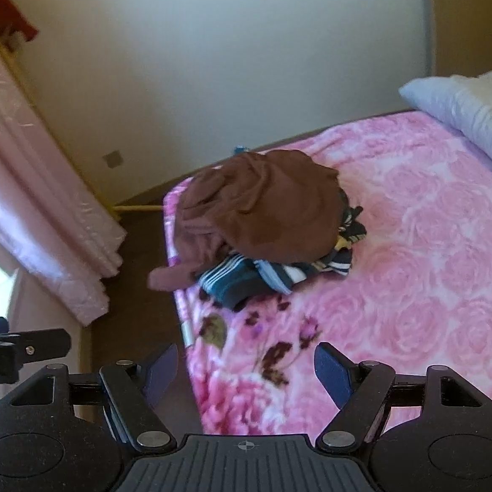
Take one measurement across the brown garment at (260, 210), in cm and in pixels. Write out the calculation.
Physical span: about 30.3 cm
Opposite edges: (174, 228), (339, 195)
Apparent span = sqrt((339 - 174)^2 + (228 - 195)^2) = 168 px
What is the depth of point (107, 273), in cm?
134.0
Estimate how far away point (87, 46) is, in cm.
106.5
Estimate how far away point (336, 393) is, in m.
0.10
